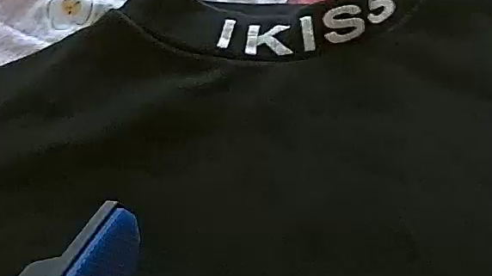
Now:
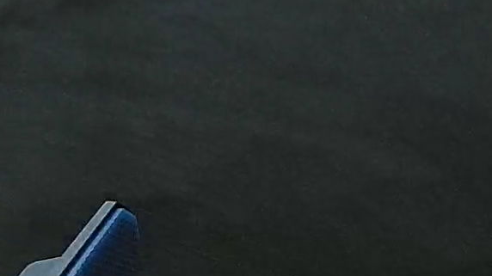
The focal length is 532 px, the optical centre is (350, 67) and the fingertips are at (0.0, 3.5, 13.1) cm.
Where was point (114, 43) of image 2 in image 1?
[378, 138]
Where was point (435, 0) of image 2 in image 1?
out of view
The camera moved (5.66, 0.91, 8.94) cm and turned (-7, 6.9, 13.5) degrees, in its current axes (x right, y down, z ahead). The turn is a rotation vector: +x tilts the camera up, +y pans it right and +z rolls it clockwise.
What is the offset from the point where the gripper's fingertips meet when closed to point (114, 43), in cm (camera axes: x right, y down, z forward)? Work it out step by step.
Match in image 1: (378, 138)
Lens distortion: too large to triangulate
Depth ≈ 14.4 cm
Right of the camera ≈ -6.8 cm
Down from the camera ≈ -0.7 cm
Offset = (right, down, depth) − fingertips = (-6.8, -0.7, 14.4) − (0.0, 3.5, 13.1) = (-6.8, -4.2, 1.3) cm
Between the fingers? no
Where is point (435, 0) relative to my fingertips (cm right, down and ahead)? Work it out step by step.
Match in image 1: out of view, so can't triangulate
Depth ≈ 15.5 cm
Right of the camera = (x − centre x) × depth / focal length = (435 − 350) × 15.5 / 532 = 2.5 cm
Down from the camera = (y − centre y) × depth / focal length = (0 − 67) × 15.5 / 532 = -2.0 cm
Offset = (right, down, depth) − fingertips = (2.5, -2.0, 15.5) − (0.0, 3.5, 13.1) = (2.5, -5.5, 2.4) cm
Between the fingers? no
